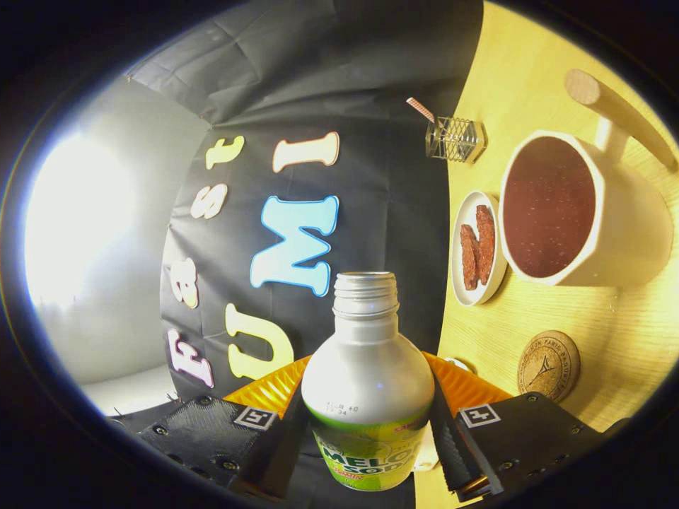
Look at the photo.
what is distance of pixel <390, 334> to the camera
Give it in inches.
3.8 in
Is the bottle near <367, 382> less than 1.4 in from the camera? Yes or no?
no
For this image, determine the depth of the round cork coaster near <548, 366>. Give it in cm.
13.9 cm
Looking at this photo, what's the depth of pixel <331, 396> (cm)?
8.2 cm
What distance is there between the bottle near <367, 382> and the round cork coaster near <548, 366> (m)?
0.227 m
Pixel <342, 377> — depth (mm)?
85 mm
